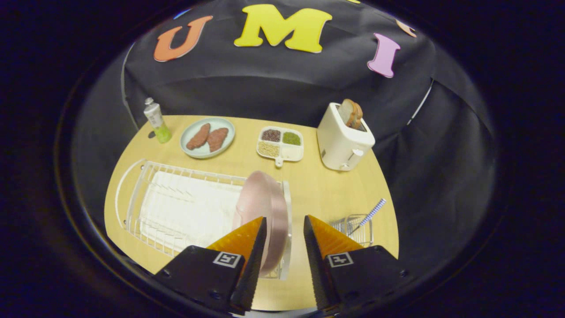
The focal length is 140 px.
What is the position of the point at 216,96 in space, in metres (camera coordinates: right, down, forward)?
(-0.331, -0.351, 0.540)

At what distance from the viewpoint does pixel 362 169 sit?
1.683 ft

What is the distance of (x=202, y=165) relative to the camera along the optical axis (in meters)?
0.396

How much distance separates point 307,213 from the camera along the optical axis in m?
0.369

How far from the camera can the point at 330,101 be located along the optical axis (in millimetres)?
591

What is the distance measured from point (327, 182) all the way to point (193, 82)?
74.9cm

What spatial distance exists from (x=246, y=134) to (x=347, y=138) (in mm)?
365

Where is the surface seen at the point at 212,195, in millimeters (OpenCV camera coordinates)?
(-193, 102, 329)

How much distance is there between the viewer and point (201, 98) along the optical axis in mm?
529

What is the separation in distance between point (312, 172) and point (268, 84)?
456mm

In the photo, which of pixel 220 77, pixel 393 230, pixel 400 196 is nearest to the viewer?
pixel 393 230

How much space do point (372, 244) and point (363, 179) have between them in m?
0.281

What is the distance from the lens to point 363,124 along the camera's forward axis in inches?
15.97

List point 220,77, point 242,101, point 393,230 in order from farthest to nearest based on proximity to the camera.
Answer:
1. point 242,101
2. point 220,77
3. point 393,230

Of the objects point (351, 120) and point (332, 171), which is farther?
point (332, 171)

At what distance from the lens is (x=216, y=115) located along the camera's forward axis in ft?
2.061

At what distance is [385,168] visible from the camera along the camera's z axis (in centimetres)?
84.1

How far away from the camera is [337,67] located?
1.450 feet

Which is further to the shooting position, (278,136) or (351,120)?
(278,136)

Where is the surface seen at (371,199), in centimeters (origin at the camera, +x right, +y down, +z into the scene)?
(30.2, 15.4, 42.4)

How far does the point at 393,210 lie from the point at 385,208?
0.052 metres

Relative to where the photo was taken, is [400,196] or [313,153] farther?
[400,196]

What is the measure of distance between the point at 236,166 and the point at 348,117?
390 mm
